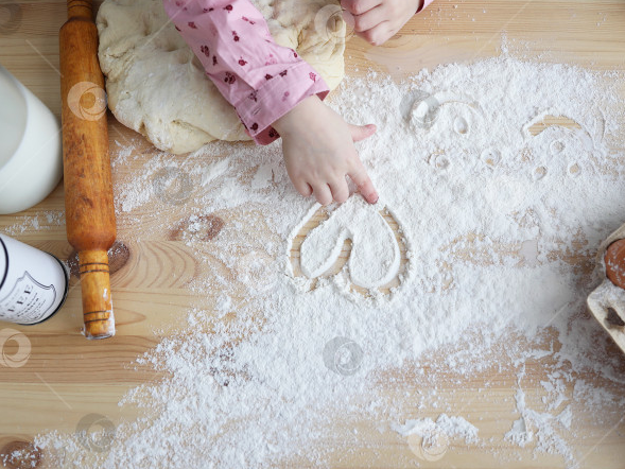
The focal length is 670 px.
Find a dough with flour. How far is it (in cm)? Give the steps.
Position in the image: (177, 73)
Endpoints: (107, 86), (343, 22)
Size in the image = sqrt((343 - 107)**2 + (86 - 22)**2) = 245 px
Actual size ~ 25.2 cm
Distance = focal length * actual size / size in the image = 670 * 25.2 / 245 = 68.9 cm
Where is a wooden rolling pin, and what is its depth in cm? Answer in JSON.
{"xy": [87, 151], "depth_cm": 65.5}
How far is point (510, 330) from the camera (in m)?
0.642
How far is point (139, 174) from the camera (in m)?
0.691
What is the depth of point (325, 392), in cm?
62.6
